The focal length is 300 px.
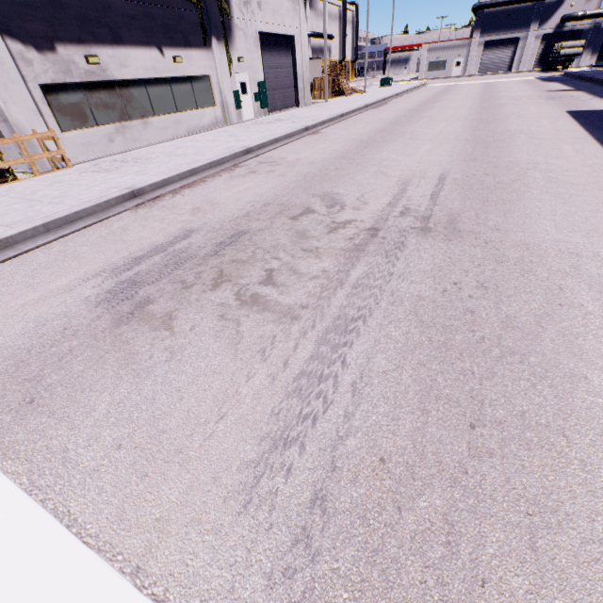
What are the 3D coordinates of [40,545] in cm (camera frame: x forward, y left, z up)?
(185, 160, -149)

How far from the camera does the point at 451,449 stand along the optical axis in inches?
83.3

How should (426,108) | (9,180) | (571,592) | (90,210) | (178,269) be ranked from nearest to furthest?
(571,592), (178,269), (90,210), (9,180), (426,108)

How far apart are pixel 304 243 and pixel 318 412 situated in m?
3.09

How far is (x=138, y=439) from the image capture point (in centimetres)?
236

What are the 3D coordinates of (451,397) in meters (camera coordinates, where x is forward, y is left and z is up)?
(2.45, -1.22, -0.78)

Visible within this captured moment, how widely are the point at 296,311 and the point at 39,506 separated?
258cm

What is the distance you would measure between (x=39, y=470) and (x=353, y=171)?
8450 mm

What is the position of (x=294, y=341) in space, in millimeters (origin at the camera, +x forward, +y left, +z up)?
(3105, 73, -412)

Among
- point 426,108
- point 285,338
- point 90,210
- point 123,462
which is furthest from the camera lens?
point 426,108

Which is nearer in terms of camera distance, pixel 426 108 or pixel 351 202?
pixel 351 202

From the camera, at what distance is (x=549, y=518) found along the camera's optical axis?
1.76 m

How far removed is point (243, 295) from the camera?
3.85 m

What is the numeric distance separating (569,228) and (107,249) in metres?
7.57

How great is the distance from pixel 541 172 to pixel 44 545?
9.74 meters

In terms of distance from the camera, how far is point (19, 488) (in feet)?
6.99

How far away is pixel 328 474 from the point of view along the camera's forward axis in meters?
2.05

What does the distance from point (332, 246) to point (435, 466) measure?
11.1ft

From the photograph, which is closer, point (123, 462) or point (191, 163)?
point (123, 462)

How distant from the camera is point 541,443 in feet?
6.90

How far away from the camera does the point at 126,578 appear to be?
169 cm

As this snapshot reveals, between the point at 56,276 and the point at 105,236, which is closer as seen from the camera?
the point at 56,276

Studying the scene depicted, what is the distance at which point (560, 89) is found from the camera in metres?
22.3
